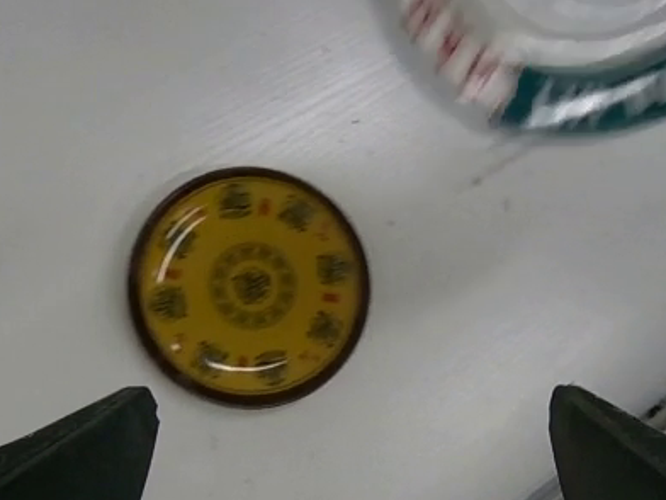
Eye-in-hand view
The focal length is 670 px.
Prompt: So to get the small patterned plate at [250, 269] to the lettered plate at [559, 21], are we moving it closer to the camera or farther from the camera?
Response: Closer.

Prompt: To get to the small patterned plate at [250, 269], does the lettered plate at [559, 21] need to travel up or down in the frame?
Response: Down.

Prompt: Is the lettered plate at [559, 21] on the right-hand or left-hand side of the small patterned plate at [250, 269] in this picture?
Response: Right.

